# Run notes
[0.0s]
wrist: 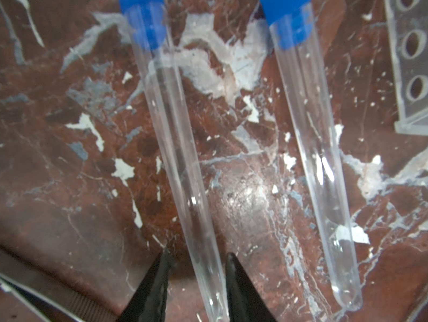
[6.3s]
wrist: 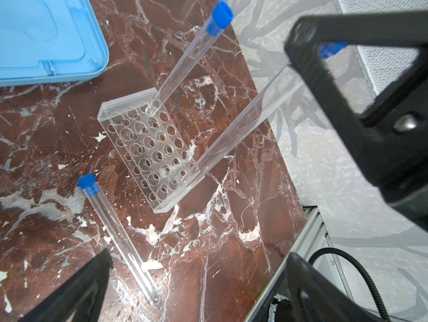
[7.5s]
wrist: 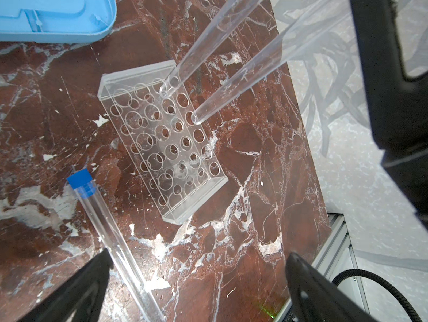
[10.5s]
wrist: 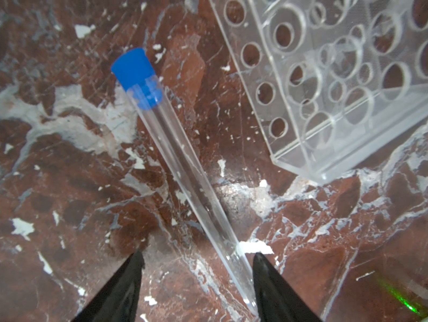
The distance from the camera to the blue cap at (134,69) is 72 mm.
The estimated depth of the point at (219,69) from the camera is 93 mm.
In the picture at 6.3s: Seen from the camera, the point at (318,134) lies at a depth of 502 mm.
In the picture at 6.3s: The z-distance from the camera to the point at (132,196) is 215 mm.
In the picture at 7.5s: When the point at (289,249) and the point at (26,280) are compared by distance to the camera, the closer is the point at (26,280).
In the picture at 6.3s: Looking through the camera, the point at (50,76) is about 180 mm away.
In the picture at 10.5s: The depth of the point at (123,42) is 79 mm.
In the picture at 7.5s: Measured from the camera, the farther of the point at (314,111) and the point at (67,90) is the point at (314,111).
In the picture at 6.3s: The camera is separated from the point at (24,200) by 149 mm.
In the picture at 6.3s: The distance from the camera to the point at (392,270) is 482 mm.
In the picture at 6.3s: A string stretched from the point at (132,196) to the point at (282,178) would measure 370 mm.
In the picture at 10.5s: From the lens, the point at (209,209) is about 109 mm away.
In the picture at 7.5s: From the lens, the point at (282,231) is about 322 mm away.
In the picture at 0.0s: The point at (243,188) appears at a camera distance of 95 mm.
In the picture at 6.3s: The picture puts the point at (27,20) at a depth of 176 mm.
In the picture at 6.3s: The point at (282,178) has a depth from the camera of 469 mm.
